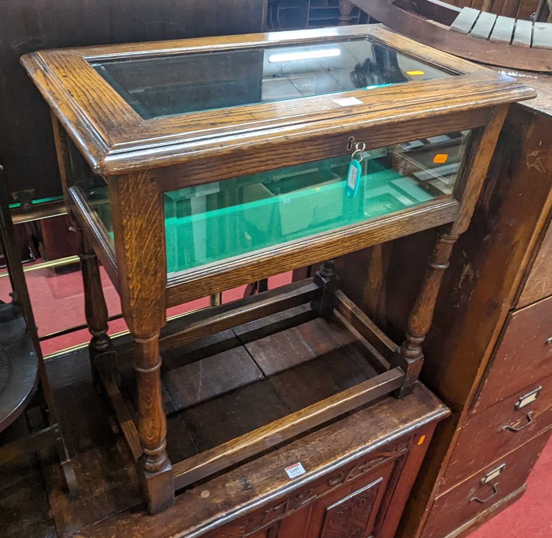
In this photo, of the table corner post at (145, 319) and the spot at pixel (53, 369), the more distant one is the spot at pixel (53, 369).
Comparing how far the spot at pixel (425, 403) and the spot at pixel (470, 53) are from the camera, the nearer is the spot at pixel (470, 53).
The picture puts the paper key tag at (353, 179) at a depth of 132 cm.
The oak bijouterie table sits 135 cm from the camera.
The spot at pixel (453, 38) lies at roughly 151 cm from the camera.
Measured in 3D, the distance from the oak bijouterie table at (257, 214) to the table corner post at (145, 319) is 27 cm.
